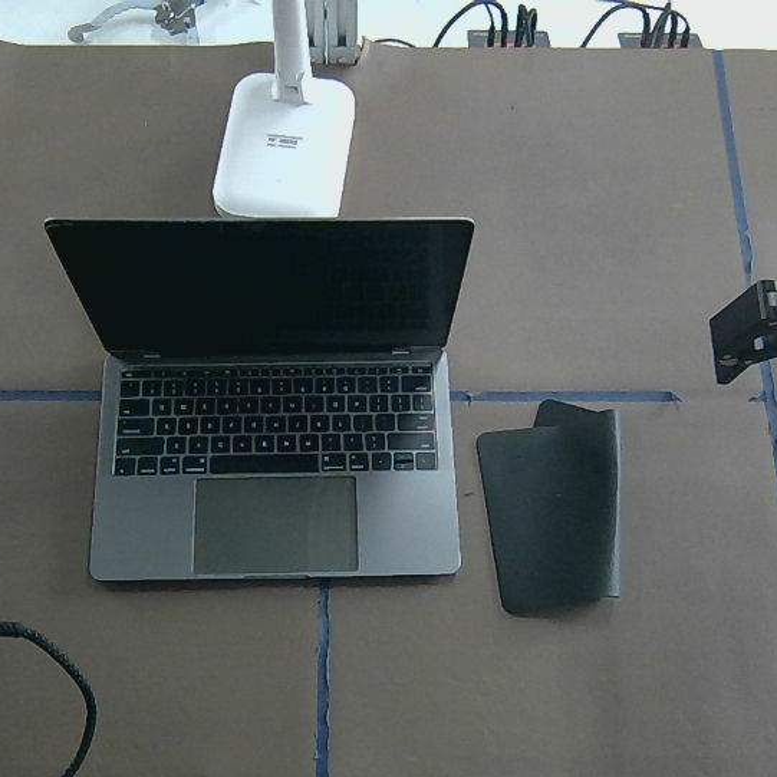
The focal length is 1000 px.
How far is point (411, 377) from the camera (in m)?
0.893
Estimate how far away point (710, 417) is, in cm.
89.4
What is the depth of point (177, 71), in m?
1.026
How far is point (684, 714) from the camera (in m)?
0.800
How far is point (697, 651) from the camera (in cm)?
82.1
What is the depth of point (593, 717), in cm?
79.8
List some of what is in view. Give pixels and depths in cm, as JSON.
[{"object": "grey laptop", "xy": [275, 402], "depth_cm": 89.0}, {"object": "black mouse pad", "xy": [553, 483], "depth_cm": 86.2}, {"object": "white desk lamp", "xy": [283, 150], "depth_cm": 96.6}, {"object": "grabber stick tool", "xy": [175, 16], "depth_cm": 116.9}]
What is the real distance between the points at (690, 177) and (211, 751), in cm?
70.9
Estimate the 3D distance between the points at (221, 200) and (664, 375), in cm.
44.4
